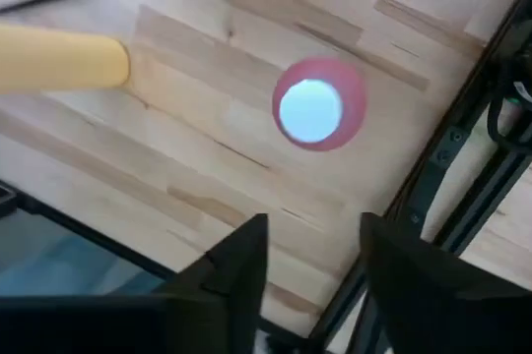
**How far left/right, up/down and in/out from the fingertips is the yellow bottle? (Unit: cm) Leave out the unit. Use signs: + is right and up and forward.**
(-19.6, +5.3, +14.6)

